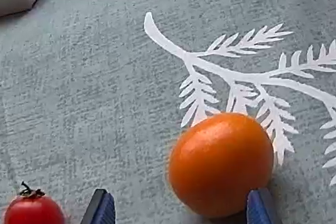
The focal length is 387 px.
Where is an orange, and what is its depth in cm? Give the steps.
Location: (221, 163)
Endpoints: (182, 203), (258, 122)
Span in pixels = √((258 − 182)² + (203 − 122)²) = 111 px
Physical span ≈ 4.2 cm
Depth = focal length × physical span / span in pixels = 387 × 4.2 / 111 = 14.6 cm
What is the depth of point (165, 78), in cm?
21.4
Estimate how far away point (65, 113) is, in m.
0.222
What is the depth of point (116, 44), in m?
0.247
